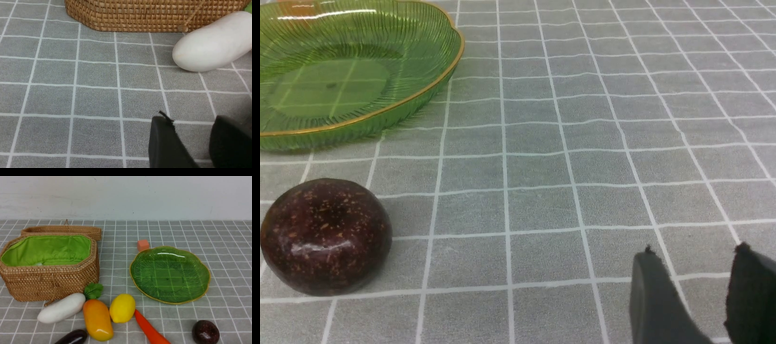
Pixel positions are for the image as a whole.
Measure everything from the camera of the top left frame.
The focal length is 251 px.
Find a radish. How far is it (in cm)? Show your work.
Location: (217, 41)
Edge pixels: (208, 24), (227, 63)
Size in the image = sqrt((227 - 208)**2 + (63 - 24)**2) = 43 px
True size ~ 5.0 cm
Depth = focal length * true size / size in the image = 251 * 5.0 / 43 = 29.2 cm
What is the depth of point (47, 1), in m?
0.38
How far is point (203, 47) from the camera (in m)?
0.27
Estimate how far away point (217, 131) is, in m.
0.11
